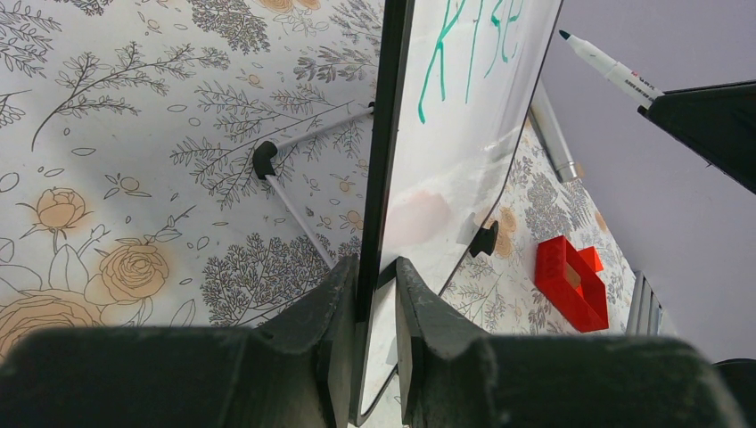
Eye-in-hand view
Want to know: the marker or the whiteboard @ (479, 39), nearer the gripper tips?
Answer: Checking the marker against the whiteboard @ (479, 39), the one nearer my gripper is the whiteboard.
